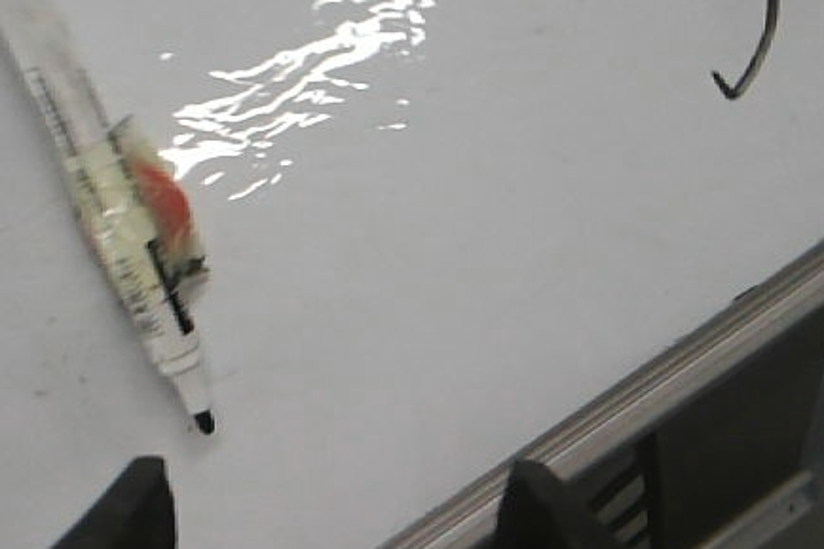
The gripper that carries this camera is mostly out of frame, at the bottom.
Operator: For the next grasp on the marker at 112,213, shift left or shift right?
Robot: Should be left.
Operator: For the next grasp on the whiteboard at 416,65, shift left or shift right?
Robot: Should be right.
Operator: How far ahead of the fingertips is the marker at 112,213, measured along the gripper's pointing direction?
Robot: I'd say 13.3 centimetres.
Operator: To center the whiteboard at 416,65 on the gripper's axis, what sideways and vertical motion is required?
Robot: It's 2.7 centimetres to the right and 2.9 centimetres up.
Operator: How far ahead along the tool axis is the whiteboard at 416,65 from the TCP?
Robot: That'd be 18.2 centimetres.
